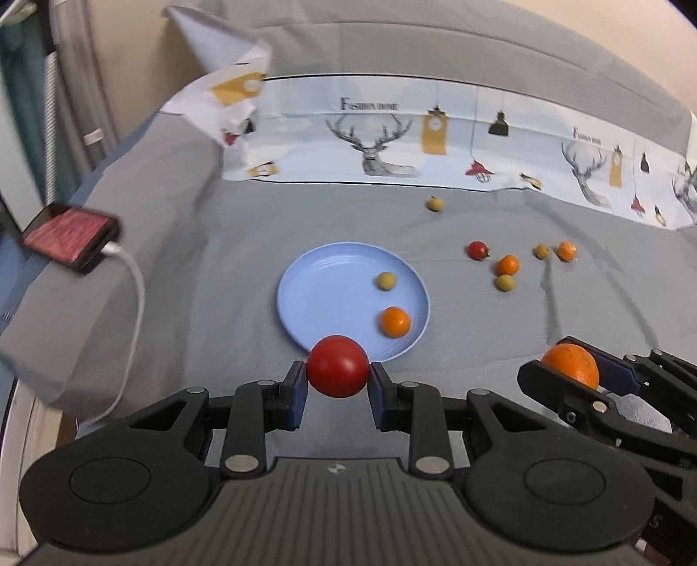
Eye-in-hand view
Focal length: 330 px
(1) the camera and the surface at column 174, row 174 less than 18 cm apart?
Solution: no
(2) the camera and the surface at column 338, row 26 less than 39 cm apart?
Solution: no
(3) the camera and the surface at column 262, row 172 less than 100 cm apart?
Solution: yes
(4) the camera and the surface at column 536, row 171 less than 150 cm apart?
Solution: yes
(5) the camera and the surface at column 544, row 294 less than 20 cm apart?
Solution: no
